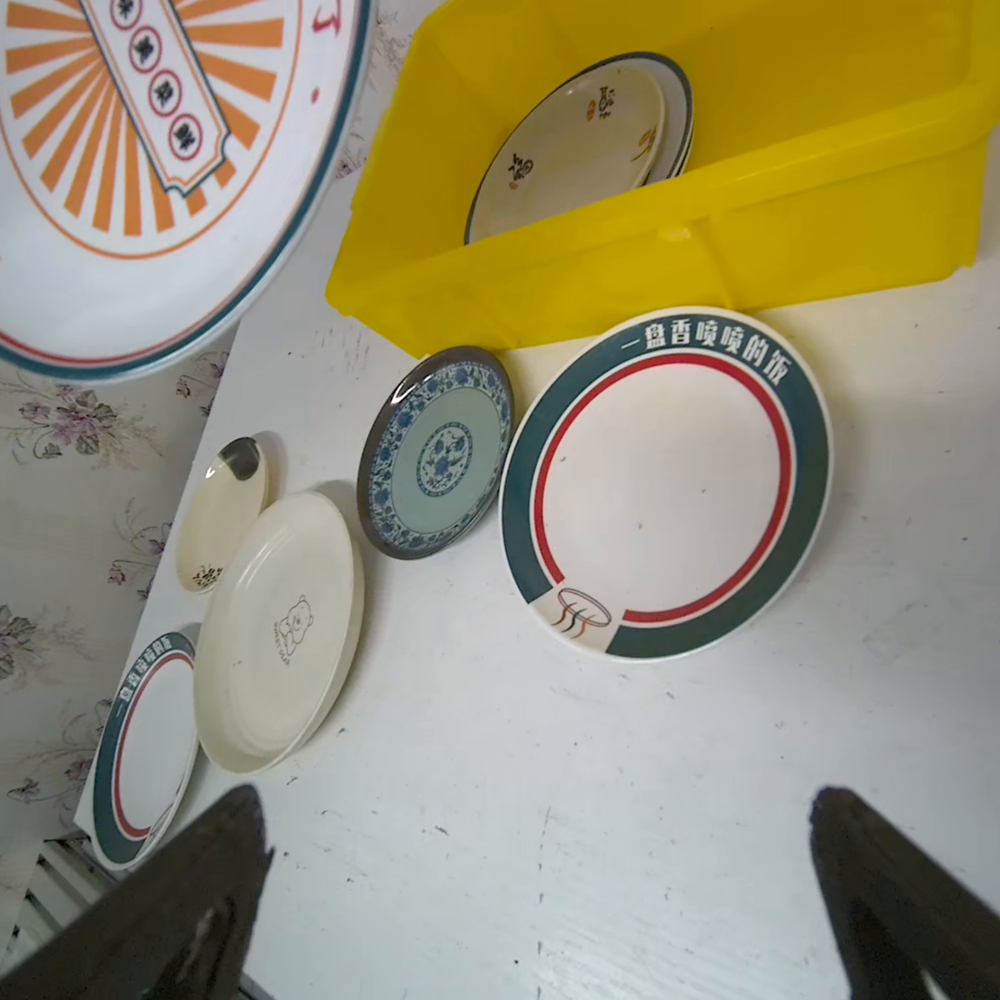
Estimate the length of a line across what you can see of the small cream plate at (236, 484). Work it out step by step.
Actual size ≈ 14.8 cm
Endpoints: (178, 576), (260, 449)
Size in the image = √((260 - 178)² + (576 - 449)²) = 151 px
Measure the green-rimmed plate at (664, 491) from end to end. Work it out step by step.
Actual size ≈ 17.5 cm
Endpoints: (537, 615), (797, 355)
Size in the image = √((797 - 537)² + (615 - 355)²) = 368 px
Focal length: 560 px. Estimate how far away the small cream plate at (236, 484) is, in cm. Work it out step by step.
Distance = focal length × actual size / size in the image = 560 × 14.8 / 151 = 54.9 cm
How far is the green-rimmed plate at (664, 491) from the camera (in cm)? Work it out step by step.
Distance = focal length × actual size / size in the image = 560 × 17.5 / 368 = 26.6 cm
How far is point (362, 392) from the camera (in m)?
0.503
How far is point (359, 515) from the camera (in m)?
0.414
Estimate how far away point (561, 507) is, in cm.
32.7
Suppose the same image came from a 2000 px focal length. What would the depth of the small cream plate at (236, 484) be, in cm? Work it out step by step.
Distance = focal length × actual size / size in the image = 2000 × 14.8 / 151 = 196.0 cm
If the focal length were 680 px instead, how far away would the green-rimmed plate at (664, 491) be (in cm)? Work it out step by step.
Distance = focal length × actual size / size in the image = 680 × 17.5 / 368 = 32.3 cm
